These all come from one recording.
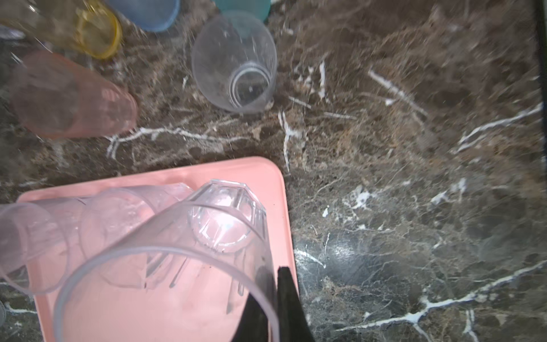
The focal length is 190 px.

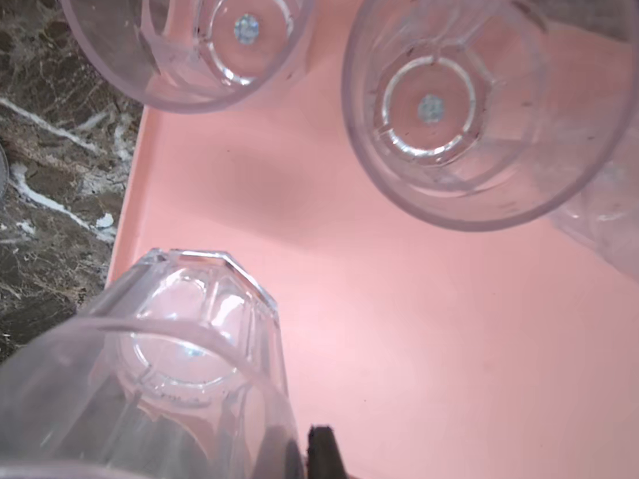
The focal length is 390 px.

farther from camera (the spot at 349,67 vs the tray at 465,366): The tray at 465,366.
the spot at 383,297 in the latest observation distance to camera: 23 cm.
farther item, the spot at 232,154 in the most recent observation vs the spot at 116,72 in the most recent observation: The spot at 232,154 in the most recent observation.
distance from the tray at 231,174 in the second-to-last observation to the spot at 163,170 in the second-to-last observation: 10 cm.
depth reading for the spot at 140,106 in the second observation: 21 cm.
